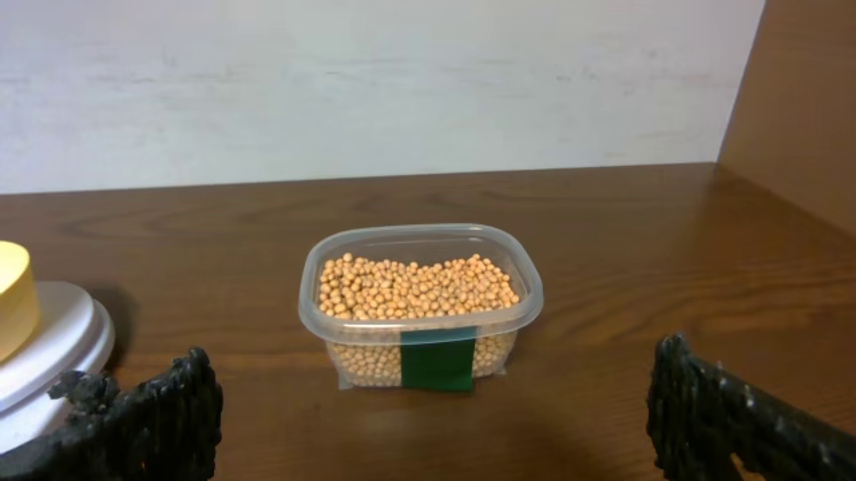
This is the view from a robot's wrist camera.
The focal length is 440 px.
The approach depth from the fingertips to the white scale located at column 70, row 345 is about 15.5 centimetres.
Relative to the end effector, the white scale falls on the left.
